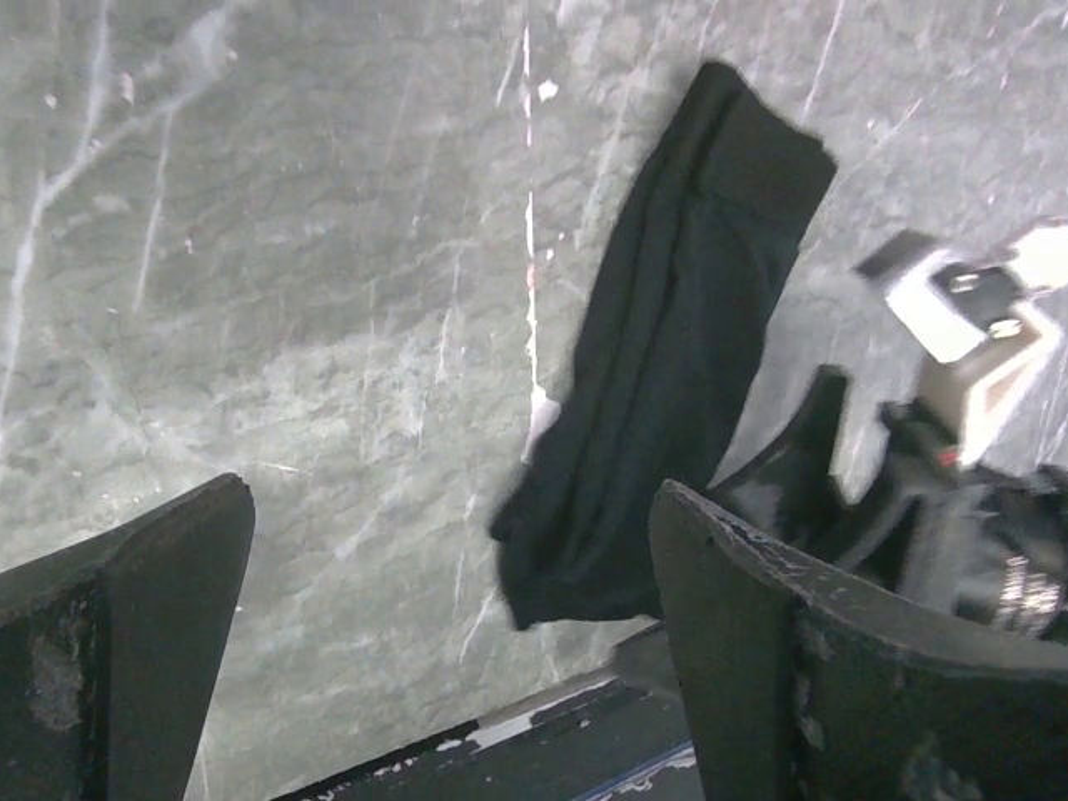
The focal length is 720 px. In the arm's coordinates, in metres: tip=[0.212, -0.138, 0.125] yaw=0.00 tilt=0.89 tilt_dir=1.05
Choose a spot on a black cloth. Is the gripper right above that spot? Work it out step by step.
Black cloth: pixel (736, 174)
Where the gripper would land: (287, 412)
Gap right in the picture: about 0.191 m
Gap up in the picture: about 0.092 m
Picture right, in the arm's axes = (cos(yaw), sin(yaw)) = (cos(0.00), sin(0.00)) = (1.000, 0.000)
Picture up, in the arm's axes = (-sin(yaw), cos(yaw)) = (0.000, 1.000)
Move = gap right * picture right + gap up * picture up = 0.191 * (1.000, 0.000) + 0.092 * (0.000, 1.000) = (0.191, 0.092) m
Target = tip + move = (0.212, -0.138) + (0.191, 0.092) = (0.403, -0.046) m
Distance to move = sqrt(0.191^2 + 0.092^2) = 0.212 m
Lined up (within 0.02 m)? 0.212 >= 0.02, so no
